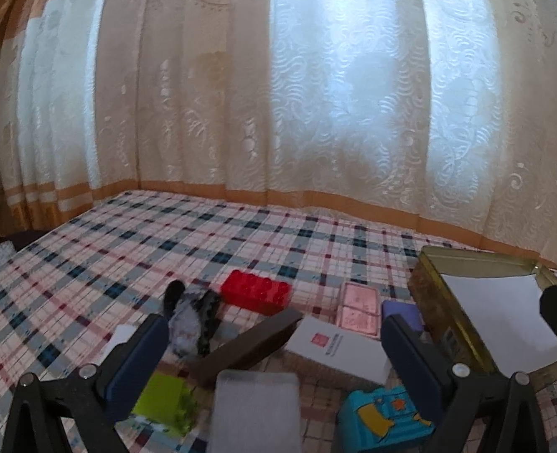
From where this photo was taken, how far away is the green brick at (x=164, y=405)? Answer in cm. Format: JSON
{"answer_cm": 10.8}
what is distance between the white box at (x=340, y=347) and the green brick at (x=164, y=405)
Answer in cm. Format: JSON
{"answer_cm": 12.5}
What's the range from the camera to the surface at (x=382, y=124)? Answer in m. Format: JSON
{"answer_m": 0.367}
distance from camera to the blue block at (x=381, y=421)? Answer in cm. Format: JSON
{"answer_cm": 10.6}
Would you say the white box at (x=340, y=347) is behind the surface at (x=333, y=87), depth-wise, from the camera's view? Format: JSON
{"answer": false}
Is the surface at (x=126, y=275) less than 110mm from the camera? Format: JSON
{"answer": false}
